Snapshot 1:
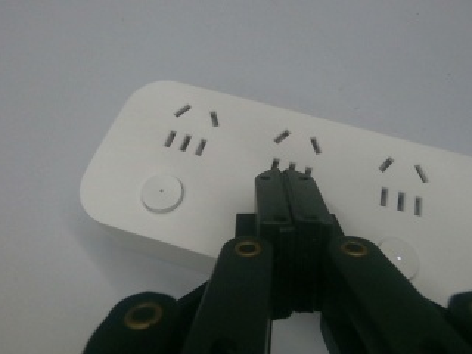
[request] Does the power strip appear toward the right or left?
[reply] right
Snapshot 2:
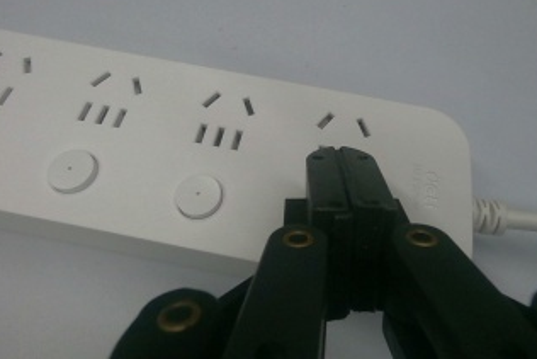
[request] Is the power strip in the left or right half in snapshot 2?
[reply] left
